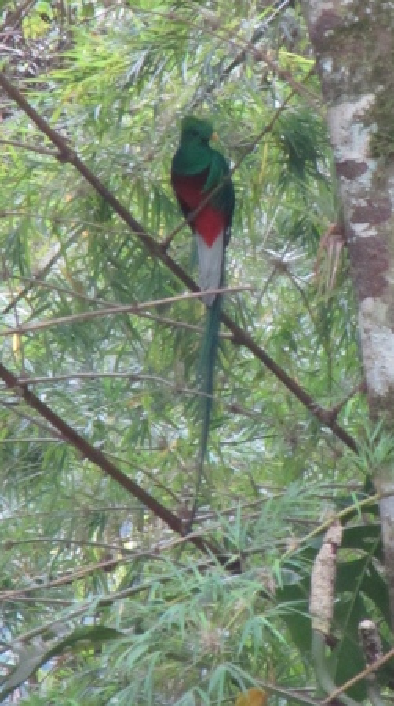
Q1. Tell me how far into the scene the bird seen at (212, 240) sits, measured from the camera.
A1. Around 373.6cm

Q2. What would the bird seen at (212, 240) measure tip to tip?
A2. Around 84.0cm

